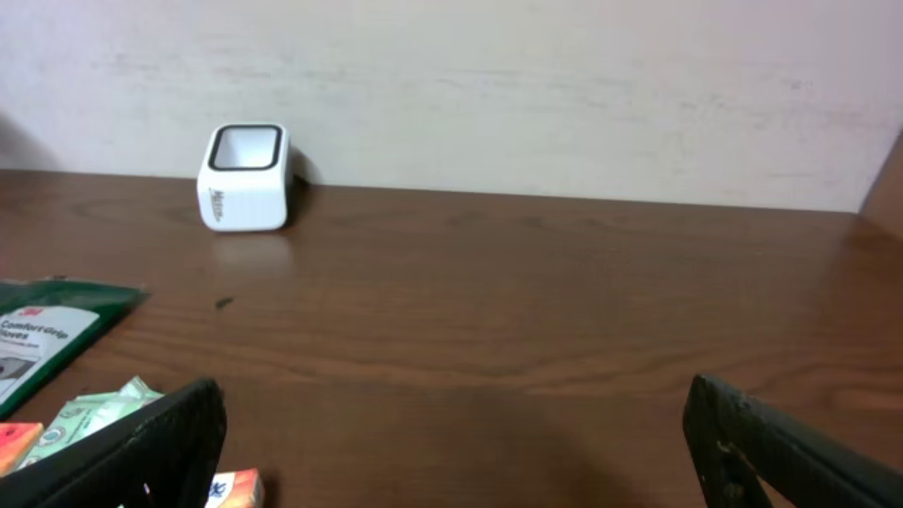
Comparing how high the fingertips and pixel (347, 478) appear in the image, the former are higher.
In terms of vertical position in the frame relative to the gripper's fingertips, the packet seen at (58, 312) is further up.
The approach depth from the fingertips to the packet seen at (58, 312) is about 223 mm.
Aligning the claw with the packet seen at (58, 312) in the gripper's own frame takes 300 mm to the left and 116 mm down.
